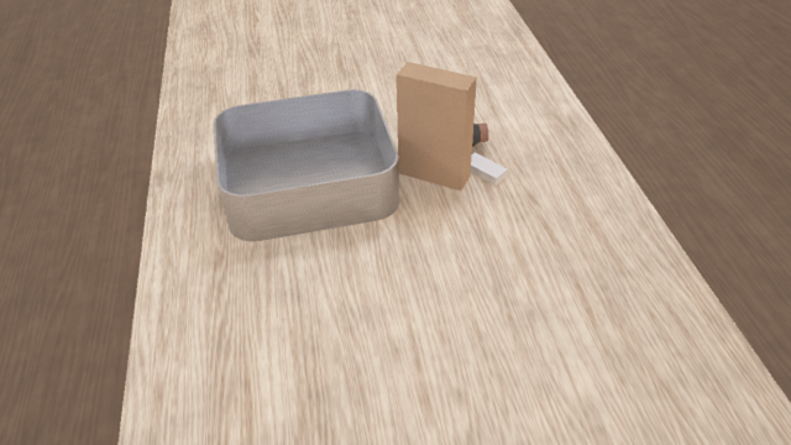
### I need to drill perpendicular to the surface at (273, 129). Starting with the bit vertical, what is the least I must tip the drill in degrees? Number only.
90

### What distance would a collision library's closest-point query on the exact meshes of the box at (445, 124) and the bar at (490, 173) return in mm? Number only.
9

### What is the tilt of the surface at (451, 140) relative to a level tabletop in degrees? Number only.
90

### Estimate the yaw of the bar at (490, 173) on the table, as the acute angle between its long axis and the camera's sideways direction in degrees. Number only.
43

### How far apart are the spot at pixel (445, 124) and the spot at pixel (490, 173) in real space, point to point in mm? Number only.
122

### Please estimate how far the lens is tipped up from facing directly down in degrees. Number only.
47

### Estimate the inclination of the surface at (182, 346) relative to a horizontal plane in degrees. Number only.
0

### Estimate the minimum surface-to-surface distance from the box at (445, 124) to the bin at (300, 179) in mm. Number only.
12

